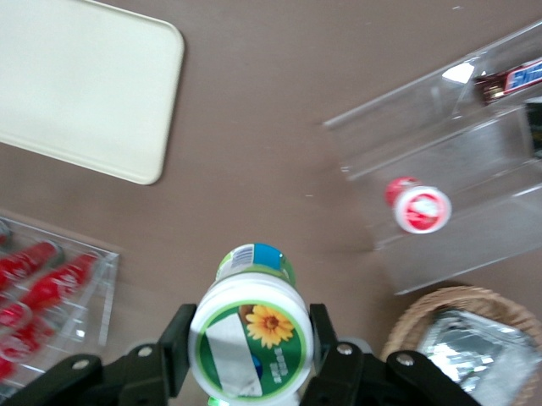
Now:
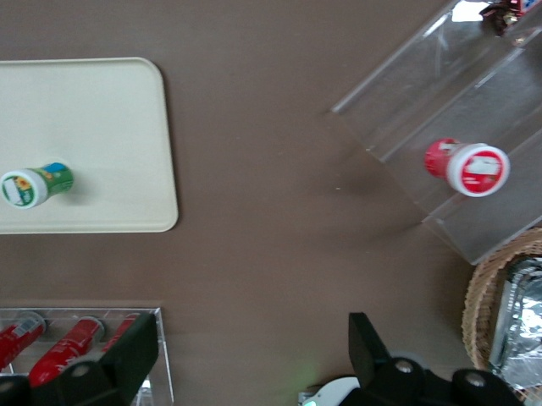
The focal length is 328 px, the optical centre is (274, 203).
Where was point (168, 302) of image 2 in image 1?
[127, 251]
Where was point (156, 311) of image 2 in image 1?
[114, 256]
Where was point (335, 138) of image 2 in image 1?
[319, 149]
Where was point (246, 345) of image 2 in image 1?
hidden
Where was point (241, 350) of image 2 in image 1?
hidden
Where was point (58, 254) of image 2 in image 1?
[41, 175]
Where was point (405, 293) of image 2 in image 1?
[341, 309]
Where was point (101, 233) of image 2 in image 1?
[86, 169]
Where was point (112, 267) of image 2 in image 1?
[86, 202]
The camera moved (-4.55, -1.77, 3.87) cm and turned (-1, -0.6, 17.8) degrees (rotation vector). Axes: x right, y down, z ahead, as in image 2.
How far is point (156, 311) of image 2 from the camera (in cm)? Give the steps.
Same point in image 1: (114, 256)
Lens distortion: small
Without the rotation = (114, 256) rotated by (1, 0.6, -17.8) degrees = (142, 295)
Disparity in y = 295 - 311 = -16 px
Pixels from centre = 295 - 203 = 92 px
Depth = (focal length * move down - pixels from centre * move ahead) / disparity = (328 * (-1.77) - 92 * 3.87) / (-16) = (-580.56 - 356.04) / (-16) = -936.6 / (-16) = 58.5 cm
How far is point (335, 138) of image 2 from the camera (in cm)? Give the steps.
Same point in image 1: (319, 149)
Lens distortion: small
Without the rotation = (319, 149) rotated by (1, 0.6, -17.8) degrees = (303, 131)
Disparity in x = 303 - 335 = -32 px
Pixels from centre = 303 - 274 = 29 px
Depth = (focal length * move right - pixels from centre * move ahead) / disparity = (328 * (-4.55) - 29 * 3.87) / (-32) = (-1492.4 - 112.23) / (-32) = -1604.63 / (-32) = 50.1 cm
